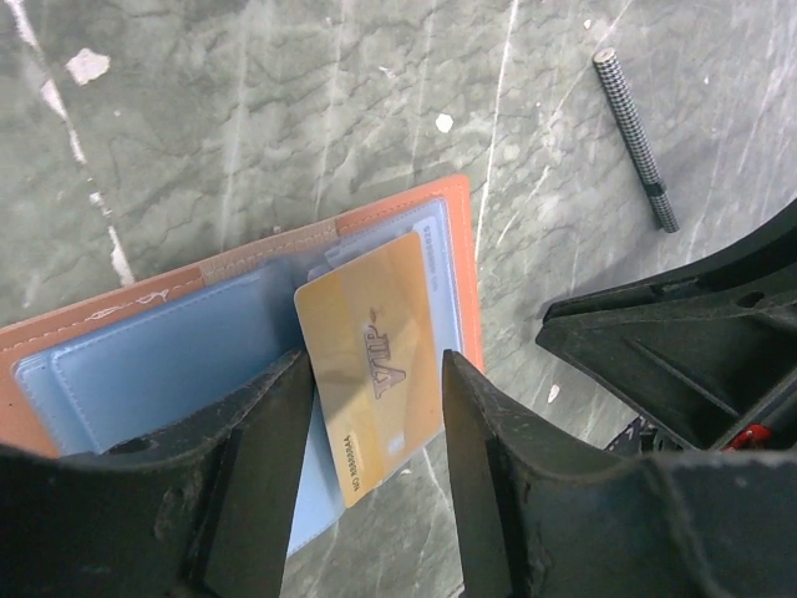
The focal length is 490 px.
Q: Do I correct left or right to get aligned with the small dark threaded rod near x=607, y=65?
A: Right.
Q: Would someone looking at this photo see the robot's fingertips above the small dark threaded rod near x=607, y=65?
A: No.
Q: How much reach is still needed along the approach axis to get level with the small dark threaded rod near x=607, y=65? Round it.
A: Approximately 14 centimetres.
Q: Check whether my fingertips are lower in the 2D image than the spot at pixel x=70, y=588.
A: No.
